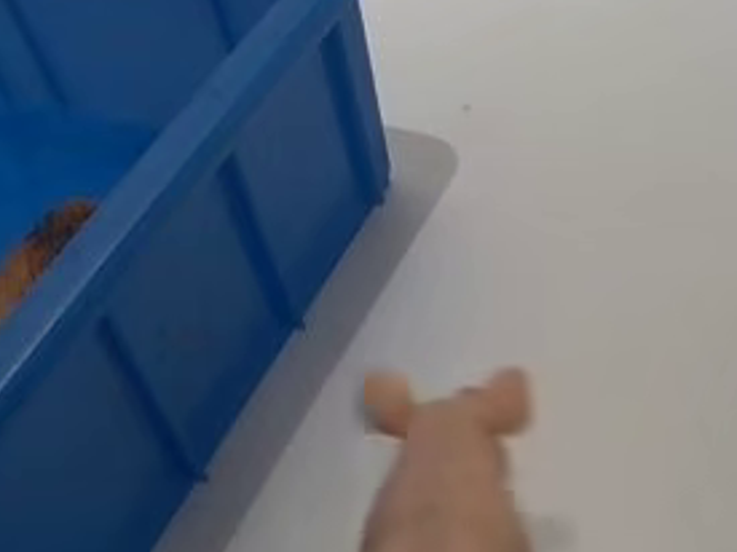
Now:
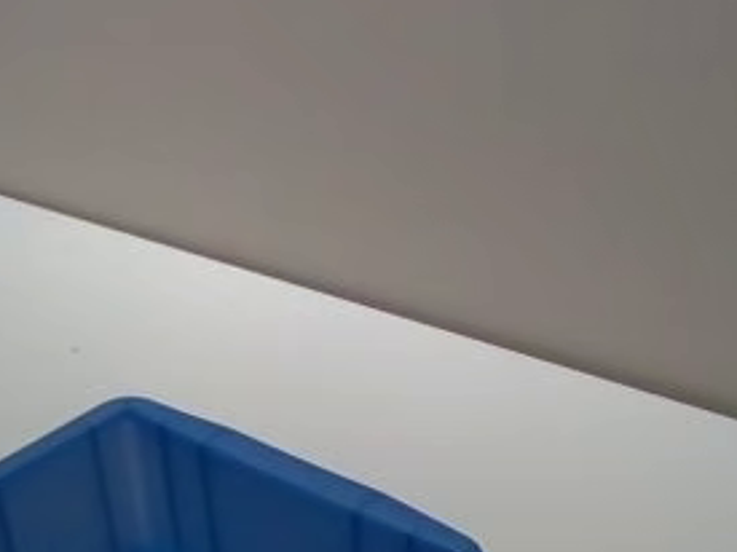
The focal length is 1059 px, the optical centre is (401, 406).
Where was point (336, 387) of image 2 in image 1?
out of view
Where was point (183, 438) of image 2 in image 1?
out of view
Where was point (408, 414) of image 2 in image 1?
out of view
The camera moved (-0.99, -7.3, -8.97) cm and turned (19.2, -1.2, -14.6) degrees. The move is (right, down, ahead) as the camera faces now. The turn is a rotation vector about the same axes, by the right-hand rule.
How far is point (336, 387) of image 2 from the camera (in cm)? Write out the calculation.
Match in image 1: out of view, so can't triangulate
Estimated depth ~ 57.6 cm
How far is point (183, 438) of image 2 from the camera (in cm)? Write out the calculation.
Match in image 1: out of view, so can't triangulate
Estimated depth ~ 41.1 cm
